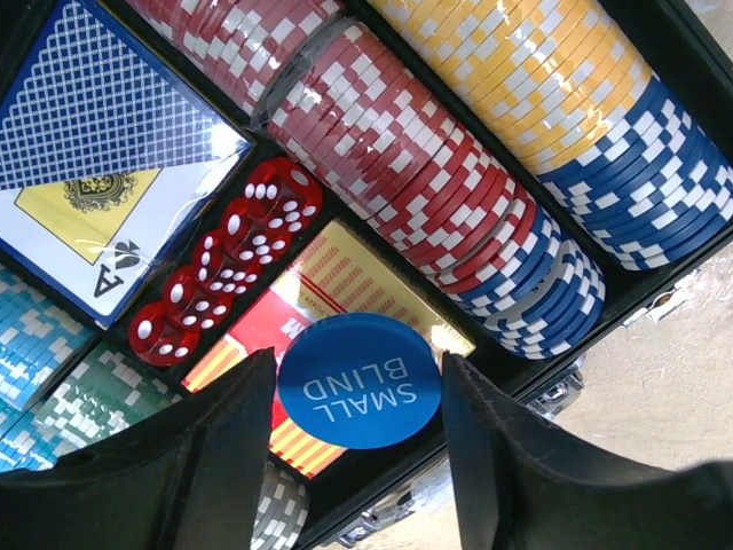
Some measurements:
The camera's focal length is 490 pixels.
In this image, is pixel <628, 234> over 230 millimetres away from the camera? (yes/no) no
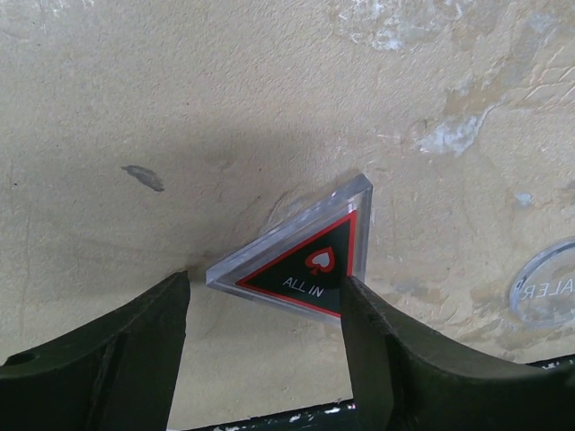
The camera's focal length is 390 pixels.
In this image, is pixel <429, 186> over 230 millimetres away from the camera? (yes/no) no
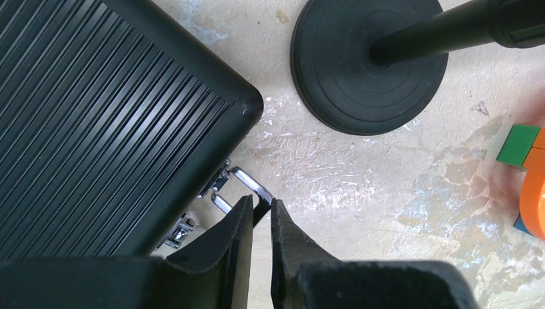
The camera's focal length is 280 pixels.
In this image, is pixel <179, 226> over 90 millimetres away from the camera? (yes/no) yes
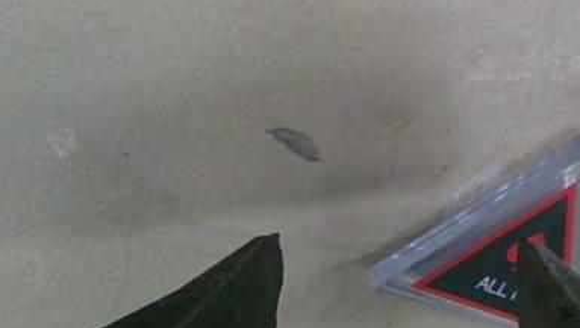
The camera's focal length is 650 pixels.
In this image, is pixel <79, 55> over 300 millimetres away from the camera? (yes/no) no
